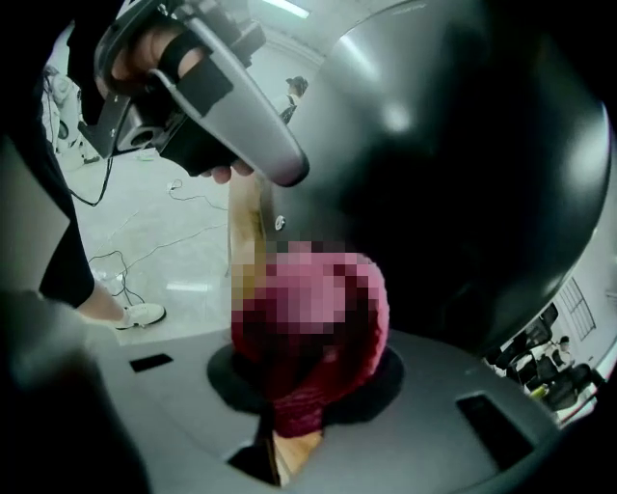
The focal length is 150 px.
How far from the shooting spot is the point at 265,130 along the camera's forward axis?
6.2 cm

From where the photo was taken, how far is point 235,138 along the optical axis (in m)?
0.062

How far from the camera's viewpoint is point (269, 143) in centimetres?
6.7

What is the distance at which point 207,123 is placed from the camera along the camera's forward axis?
52 millimetres

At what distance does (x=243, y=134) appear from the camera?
6.1cm

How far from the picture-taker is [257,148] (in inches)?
2.65

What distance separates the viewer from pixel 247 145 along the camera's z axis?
65 mm

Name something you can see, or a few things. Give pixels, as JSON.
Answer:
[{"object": "glossy door", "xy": [462, 173]}, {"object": "cloth", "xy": [318, 318]}]
